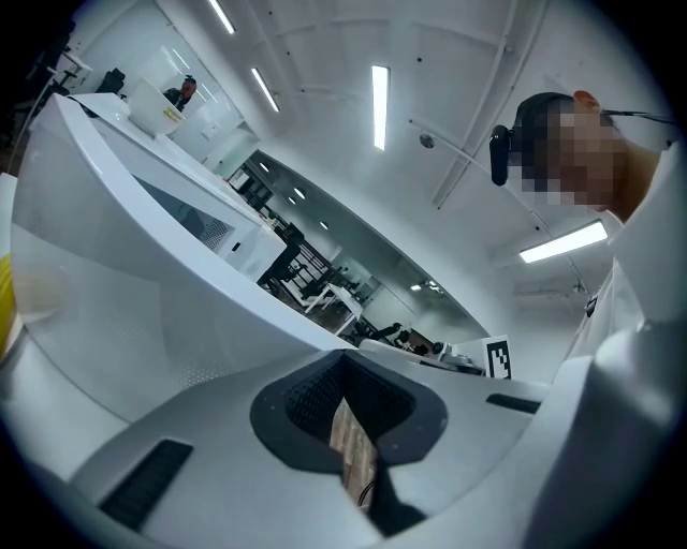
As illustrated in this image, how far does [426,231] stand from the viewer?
304.8cm

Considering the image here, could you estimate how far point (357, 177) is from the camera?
3387mm

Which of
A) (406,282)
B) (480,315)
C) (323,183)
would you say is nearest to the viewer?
(480,315)

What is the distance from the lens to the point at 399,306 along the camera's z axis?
5068 millimetres

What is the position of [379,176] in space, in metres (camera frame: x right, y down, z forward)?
(0.813, -2.095, 3.237)

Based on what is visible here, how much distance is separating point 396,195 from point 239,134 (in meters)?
4.92

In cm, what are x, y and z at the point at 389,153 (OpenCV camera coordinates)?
(96.4, -243.5, 286.5)

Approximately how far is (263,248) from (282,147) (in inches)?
207.17

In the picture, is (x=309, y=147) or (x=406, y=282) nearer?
(x=309, y=147)

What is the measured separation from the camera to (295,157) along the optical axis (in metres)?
3.79

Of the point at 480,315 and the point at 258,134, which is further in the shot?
the point at 258,134

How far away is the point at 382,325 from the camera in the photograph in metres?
5.17

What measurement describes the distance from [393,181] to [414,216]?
889 mm

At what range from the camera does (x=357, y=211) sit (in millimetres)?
3404

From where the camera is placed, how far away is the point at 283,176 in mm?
4743

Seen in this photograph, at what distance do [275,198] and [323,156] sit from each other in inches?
91.53

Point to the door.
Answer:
(162,258)

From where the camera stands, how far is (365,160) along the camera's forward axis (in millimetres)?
3295
